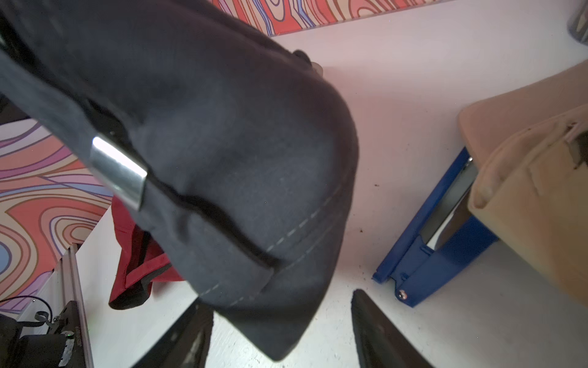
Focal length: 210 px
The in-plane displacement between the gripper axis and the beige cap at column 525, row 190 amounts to 5.0 in right and 1.4 in up.
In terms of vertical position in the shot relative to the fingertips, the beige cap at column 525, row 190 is further up.
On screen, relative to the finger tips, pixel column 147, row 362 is lower.
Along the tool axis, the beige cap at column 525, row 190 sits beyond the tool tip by 1.4 in.
